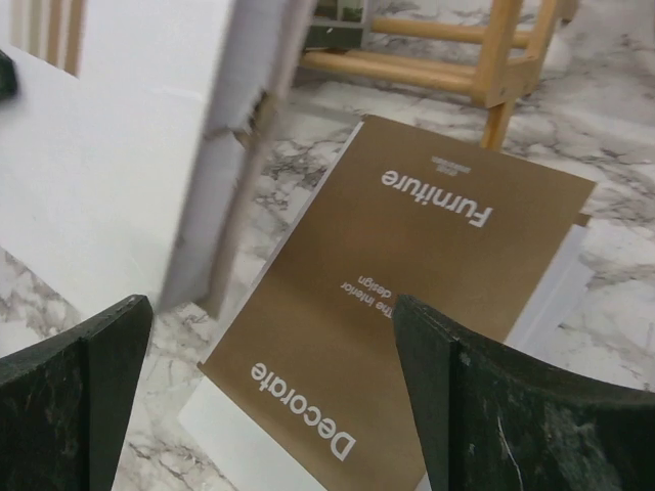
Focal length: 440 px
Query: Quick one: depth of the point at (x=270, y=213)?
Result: Roughly 47.3 centimeters.
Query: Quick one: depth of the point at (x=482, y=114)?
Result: Roughly 43.5 centimeters.
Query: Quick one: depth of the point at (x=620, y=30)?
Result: Roughly 42.3 centimeters.
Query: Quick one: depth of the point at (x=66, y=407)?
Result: Roughly 8.7 centimeters.
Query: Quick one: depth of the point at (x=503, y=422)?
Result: Roughly 7.9 centimeters.
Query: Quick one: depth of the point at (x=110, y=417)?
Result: Roughly 10.9 centimeters.
